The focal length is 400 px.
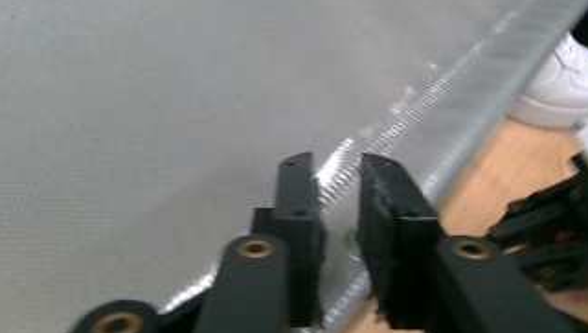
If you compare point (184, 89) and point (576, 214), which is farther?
point (576, 214)

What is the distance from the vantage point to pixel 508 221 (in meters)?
0.262

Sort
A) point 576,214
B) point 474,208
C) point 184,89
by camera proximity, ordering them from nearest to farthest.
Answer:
1. point 184,89
2. point 576,214
3. point 474,208

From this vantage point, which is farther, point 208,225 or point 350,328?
point 350,328

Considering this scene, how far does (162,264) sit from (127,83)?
8.2cm

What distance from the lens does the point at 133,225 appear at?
150 millimetres

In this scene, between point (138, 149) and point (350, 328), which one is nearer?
point (138, 149)

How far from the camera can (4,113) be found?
153 millimetres

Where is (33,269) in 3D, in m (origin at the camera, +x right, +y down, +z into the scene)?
(-0.084, 0.033, 0.127)

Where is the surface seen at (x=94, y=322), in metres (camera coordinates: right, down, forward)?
(-0.030, 0.023, 0.058)

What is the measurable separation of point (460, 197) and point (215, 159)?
0.284 meters

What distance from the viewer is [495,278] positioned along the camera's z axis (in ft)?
0.204

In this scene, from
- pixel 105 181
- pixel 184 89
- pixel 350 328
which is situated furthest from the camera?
pixel 350 328

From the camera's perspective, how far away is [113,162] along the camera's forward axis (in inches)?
6.31

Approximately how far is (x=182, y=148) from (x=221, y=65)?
1.92 inches

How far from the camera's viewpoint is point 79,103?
0.547 ft

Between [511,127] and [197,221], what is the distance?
410 millimetres

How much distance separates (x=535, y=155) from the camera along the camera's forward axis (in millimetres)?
436

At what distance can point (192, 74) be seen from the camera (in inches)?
7.41

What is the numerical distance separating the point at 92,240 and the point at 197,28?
11.3cm

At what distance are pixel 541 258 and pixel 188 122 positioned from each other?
0.740ft

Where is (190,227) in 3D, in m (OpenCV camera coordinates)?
(-0.042, 0.024, 0.160)

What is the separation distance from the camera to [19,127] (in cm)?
15.2
